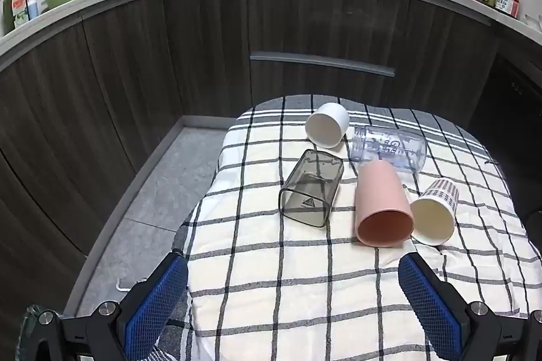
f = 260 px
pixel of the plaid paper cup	[435, 212]
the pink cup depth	279 millimeters.
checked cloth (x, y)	[296, 294]
